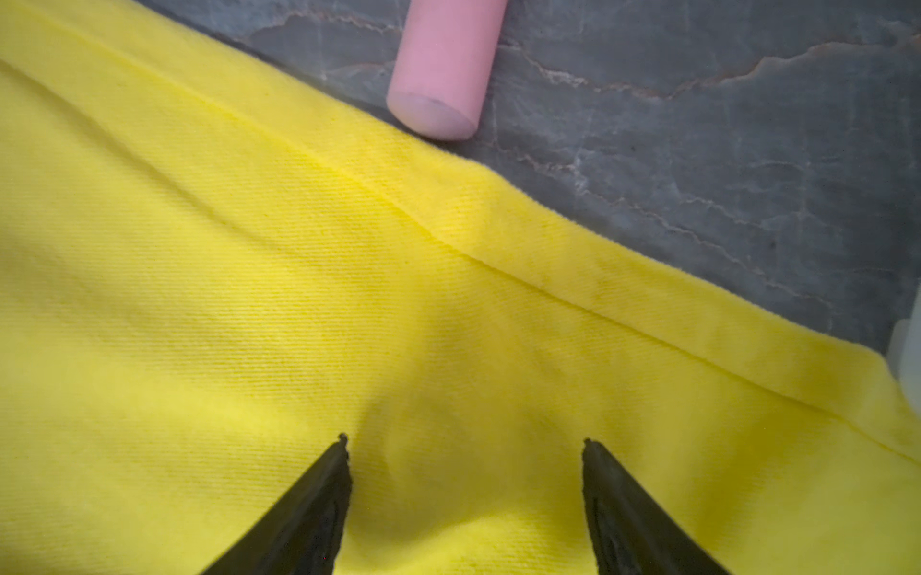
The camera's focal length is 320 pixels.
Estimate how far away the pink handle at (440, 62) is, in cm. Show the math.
True size ≈ 2.5 cm
Edge pixels: (398, 52), (490, 74)
Apparent size = sqrt((490 - 398)^2 + (74 - 52)^2) = 95 px
Distance from the camera = focal length * true size / apparent size = 320 * 2.5 / 95 = 8.4 cm
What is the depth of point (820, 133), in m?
0.105
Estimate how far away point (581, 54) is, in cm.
10.3
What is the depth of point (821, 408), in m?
0.105
